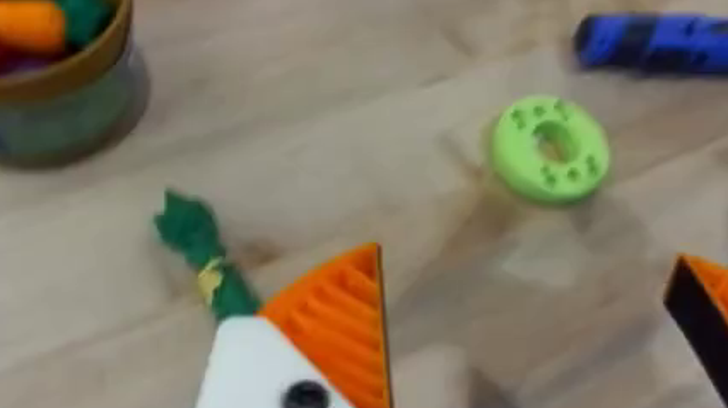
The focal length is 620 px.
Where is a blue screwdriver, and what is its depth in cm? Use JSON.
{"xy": [650, 43], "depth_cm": 51.3}
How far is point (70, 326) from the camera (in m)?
0.36
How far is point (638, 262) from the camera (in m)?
0.46
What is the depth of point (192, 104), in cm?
44.5
